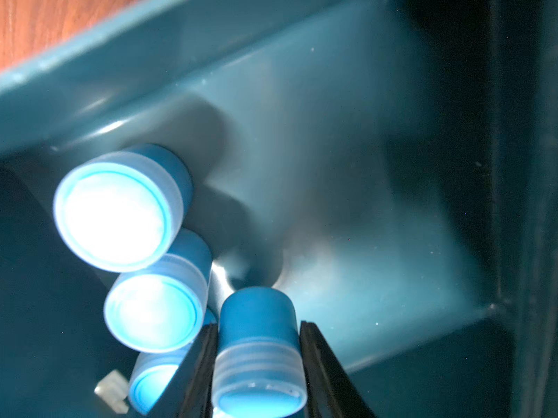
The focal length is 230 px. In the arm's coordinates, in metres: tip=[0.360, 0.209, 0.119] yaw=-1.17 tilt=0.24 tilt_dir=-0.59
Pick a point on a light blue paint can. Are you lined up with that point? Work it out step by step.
Light blue paint can: at (258, 347)
Spot straight below the gripper: (264, 340)
Gap right in the image ≈ -0.005 m
Gap up in the image ≈ 0.013 m, after correcting for the viewing angle (in raw pixels, the point is below the landing spot)
Image right, in the arm's axes = (cos(yaw), sin(yaw)) = (cos(-1.17), sin(-1.17)) = (0.390, -0.921)
Image up, in the arm's axes = (-sin(yaw), cos(yaw)) = (0.921, 0.390)
Move = gap right · image right + gap up · image up = -0.005 · (0.390, -0.921) + 0.013 · (0.921, 0.390) = (0.010, 0.010) m
New position = tip + move = (0.360, 0.209) + (0.010, 0.010) = (0.370, 0.219) m
Distance to move = √(0.010² + 0.010²) = 0.014 m
Lined up (within 0.02 m)? 0.014 < 0.02, so yes
